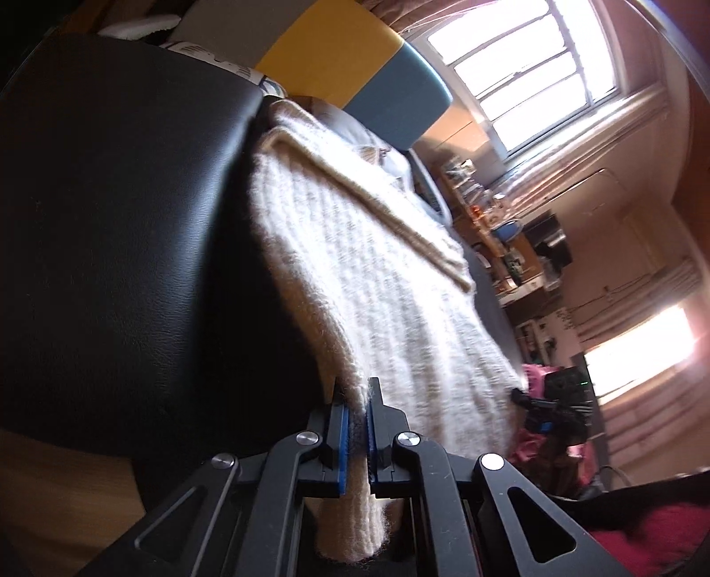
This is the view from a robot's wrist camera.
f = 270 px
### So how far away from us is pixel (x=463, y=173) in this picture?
approximately 132.2 cm

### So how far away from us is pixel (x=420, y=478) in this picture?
approximately 6.0 cm

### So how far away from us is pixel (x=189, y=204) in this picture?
approximately 16.0 cm

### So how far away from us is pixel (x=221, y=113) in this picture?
approximately 23.4 cm

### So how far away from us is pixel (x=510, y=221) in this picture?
approximately 174.9 cm

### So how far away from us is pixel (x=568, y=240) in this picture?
approximately 226.5 cm

